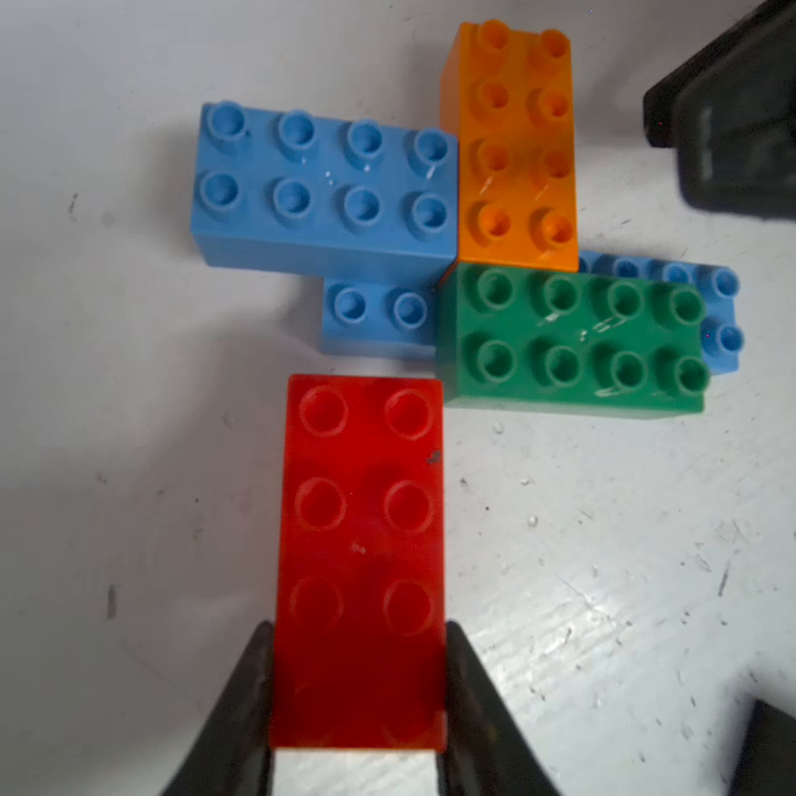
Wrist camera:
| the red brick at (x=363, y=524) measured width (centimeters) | 3 |
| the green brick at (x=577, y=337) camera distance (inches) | 4 |
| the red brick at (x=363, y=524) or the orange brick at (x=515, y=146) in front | red brick |
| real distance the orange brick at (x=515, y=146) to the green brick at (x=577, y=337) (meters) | 0.05 |
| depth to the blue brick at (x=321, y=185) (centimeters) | 11 |
